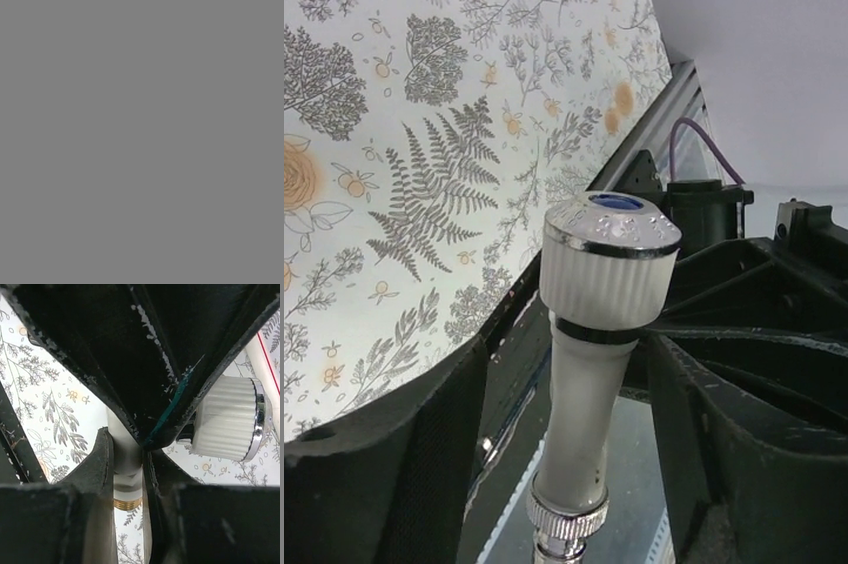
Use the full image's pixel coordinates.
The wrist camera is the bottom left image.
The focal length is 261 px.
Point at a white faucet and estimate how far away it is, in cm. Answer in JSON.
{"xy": [228, 418], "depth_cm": 10.5}
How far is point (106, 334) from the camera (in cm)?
6.6
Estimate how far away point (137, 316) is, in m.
0.063
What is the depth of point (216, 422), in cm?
10.5
